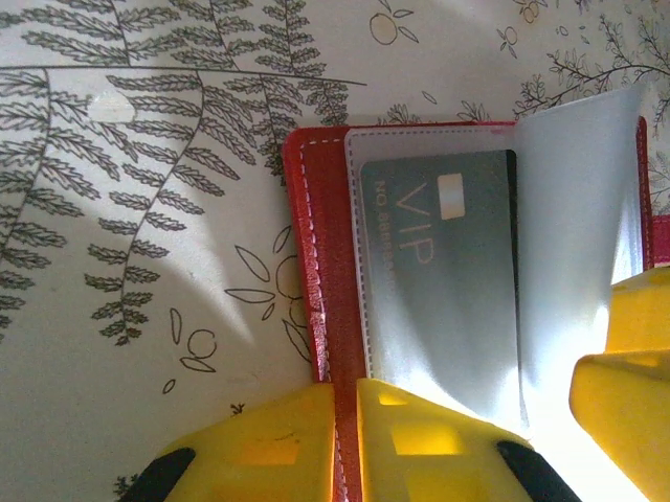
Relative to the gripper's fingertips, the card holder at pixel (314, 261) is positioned 1 centimeter left, 3 centimeters up and 1 centimeter forward.
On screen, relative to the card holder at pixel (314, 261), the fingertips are lower.
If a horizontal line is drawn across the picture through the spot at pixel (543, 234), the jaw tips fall below it.
